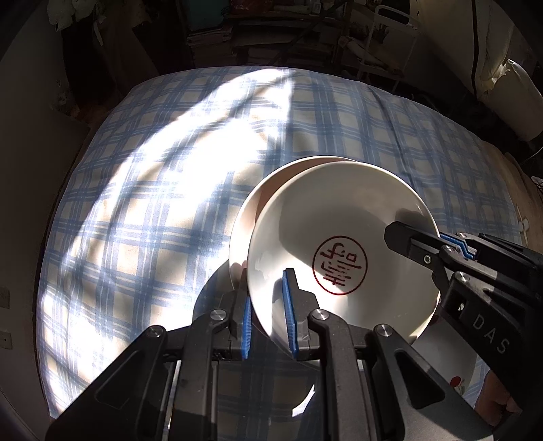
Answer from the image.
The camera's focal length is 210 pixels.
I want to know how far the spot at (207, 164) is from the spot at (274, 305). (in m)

0.164 m

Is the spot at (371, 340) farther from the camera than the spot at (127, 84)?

no

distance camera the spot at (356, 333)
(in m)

0.069 m

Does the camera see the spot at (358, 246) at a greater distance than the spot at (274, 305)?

yes

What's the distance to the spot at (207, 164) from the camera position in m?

0.212 m

